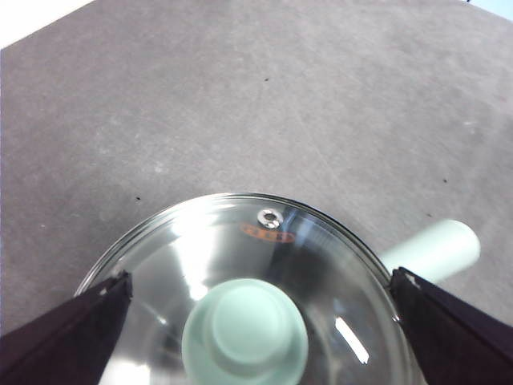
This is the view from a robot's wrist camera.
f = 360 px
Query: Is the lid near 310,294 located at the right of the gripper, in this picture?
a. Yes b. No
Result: a.
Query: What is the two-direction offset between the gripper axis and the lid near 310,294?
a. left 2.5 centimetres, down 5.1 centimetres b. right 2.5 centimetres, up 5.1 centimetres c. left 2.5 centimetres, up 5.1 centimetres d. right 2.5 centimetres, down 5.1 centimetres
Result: d.
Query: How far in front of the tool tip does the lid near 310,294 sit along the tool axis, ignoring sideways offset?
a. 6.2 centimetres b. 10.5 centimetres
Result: a.
